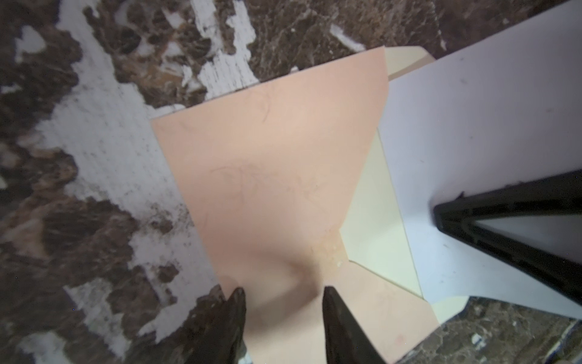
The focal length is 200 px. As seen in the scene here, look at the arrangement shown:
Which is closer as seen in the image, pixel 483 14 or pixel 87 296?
pixel 87 296

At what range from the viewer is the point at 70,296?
81 mm

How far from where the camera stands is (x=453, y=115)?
0.100 metres

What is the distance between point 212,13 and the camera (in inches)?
3.25

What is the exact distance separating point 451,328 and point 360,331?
12.0 centimetres

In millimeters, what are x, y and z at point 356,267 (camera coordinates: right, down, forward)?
(39, 43, 110)

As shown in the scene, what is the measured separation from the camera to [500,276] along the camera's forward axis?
106 mm

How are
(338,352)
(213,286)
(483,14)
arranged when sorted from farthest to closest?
(483,14), (213,286), (338,352)

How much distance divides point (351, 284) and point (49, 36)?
160 mm

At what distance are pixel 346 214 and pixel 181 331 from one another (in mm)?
93

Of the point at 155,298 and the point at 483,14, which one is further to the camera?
the point at 483,14

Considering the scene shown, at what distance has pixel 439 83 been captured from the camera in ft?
0.329

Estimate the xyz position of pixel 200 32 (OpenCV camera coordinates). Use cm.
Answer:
(-3.3, -5.6, 8.2)

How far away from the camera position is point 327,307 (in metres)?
0.085

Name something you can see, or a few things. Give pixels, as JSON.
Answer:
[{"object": "letter", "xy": [472, 126]}]

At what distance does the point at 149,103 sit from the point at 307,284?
0.341ft

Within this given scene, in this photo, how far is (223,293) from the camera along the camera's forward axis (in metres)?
0.096

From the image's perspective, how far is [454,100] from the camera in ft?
0.324
